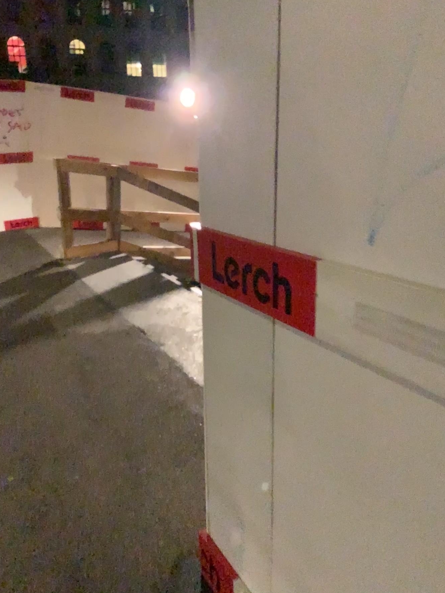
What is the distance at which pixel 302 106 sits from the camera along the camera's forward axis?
0.95 metres

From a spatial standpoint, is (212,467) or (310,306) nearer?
(310,306)

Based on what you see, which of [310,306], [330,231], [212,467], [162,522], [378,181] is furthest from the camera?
[162,522]

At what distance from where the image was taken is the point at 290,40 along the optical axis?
951 mm

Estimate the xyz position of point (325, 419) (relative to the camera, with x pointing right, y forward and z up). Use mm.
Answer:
(196, 1022, -234)

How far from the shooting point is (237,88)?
1.13m

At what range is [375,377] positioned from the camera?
835 mm

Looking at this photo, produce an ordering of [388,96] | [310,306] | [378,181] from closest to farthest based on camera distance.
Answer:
[388,96], [378,181], [310,306]

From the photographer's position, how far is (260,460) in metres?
1.30

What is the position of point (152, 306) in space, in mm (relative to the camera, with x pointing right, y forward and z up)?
(-560, 4303, -83)

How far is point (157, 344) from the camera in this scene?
3.56 meters

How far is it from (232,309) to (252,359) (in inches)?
5.1

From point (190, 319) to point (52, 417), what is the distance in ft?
4.98

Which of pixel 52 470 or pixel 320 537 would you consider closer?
pixel 320 537

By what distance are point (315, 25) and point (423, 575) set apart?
2.99 feet

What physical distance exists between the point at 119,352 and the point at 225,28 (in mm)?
2583

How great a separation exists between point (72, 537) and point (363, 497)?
4.28ft

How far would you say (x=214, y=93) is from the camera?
4.04 ft

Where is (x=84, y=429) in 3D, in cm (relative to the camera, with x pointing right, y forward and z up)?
(-65, 257, -63)

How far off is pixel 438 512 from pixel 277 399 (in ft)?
1.42

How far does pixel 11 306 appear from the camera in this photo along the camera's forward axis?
4.43 m

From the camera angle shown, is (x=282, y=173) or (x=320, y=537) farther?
(x=320, y=537)

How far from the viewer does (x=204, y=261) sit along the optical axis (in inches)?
53.8
